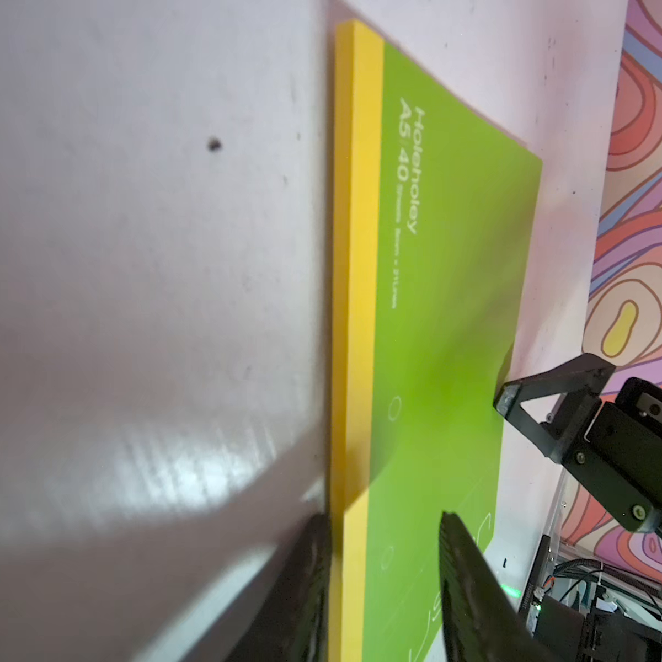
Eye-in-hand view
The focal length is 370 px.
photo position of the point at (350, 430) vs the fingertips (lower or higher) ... Higher.
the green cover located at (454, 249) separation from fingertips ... 8cm.
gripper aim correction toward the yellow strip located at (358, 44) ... 0cm left, 10cm up.
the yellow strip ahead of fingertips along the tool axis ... 2cm.
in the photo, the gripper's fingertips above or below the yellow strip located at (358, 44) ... Below.
